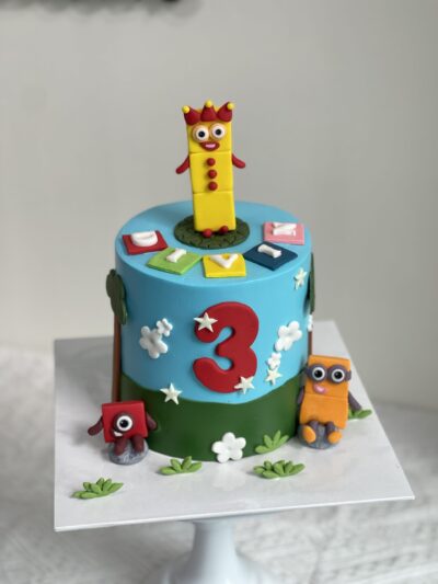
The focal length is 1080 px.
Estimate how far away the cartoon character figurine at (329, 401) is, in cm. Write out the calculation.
Opposite edges: (332, 356), (320, 447)
True size ≈ 7.4 cm
Size in the image = √((332 − 320)² + (447 − 356)²) = 92 px
Distance = focal length × true size ÷ size in the image = 1080 × 7.4 ÷ 92 = 86.9 cm
